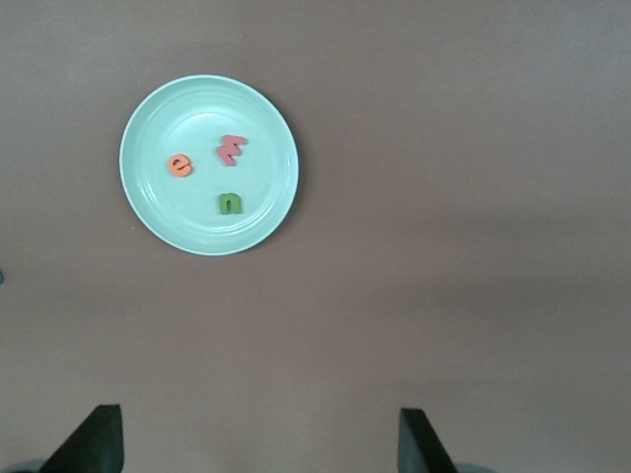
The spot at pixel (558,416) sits 634 mm from the camera.
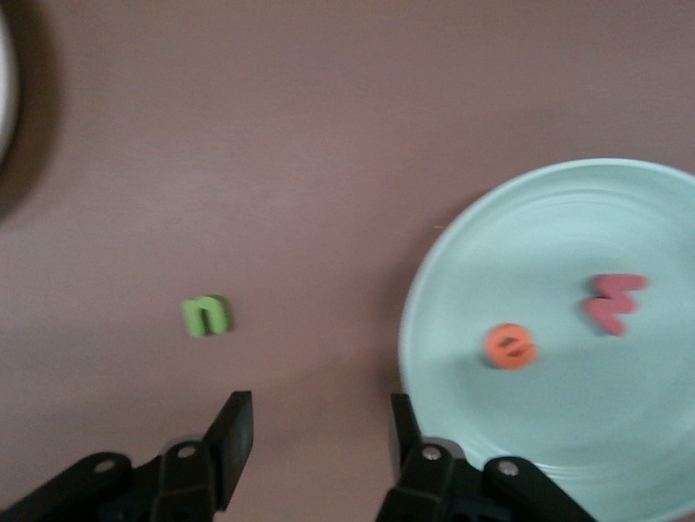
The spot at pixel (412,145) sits 241 mm from the camera.
